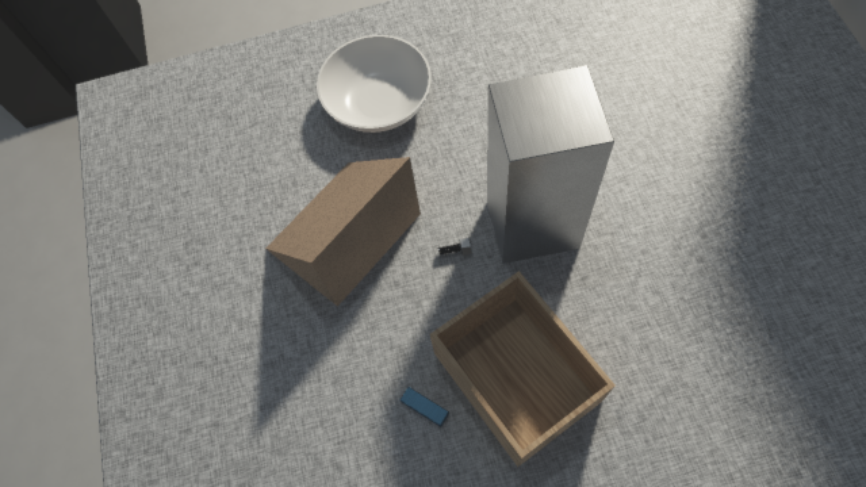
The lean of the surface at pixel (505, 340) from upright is 90°.
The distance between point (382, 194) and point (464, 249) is 0.13m.
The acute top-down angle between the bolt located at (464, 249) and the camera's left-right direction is 10°.
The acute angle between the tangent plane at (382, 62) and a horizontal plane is 43°.
